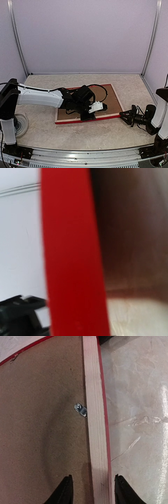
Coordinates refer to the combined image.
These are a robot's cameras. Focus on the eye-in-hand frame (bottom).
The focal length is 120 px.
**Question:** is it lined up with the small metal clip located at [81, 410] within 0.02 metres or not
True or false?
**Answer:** False.

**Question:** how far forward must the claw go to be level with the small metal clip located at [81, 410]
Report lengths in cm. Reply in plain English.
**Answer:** Counting only the direction the gripper points, the small metal clip located at [81, 410] is ahead of the jaw tips by 9.2 centimetres.

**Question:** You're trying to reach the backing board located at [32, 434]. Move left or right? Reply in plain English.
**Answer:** To grasp the backing board located at [32, 434], the jaws have to slide left.

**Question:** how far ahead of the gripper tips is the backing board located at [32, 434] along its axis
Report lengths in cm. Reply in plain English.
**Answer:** In the gripper's forward direction, the gap from the tips to the backing board located at [32, 434] measures 9.1 centimetres.

